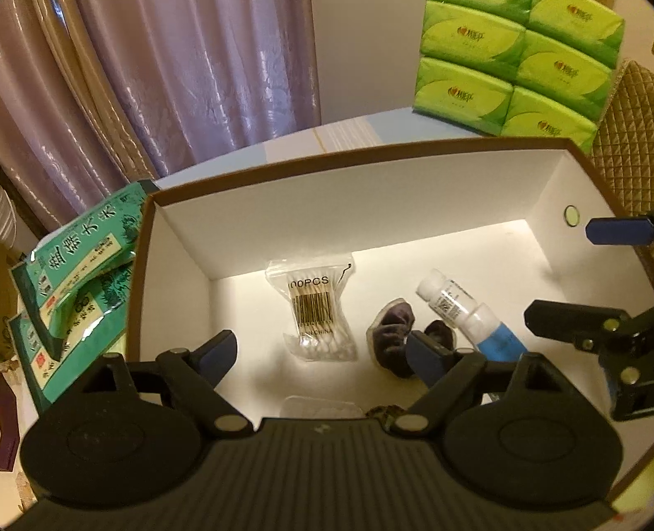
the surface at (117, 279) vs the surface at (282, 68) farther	The surface at (282, 68).
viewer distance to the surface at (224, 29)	79 centimeters.
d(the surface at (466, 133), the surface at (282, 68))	93 centimeters.
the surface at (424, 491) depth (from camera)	4 centimeters.
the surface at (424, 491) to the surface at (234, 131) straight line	134 centimeters.
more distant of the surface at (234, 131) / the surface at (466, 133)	The surface at (234, 131).
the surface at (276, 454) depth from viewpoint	5 centimeters.
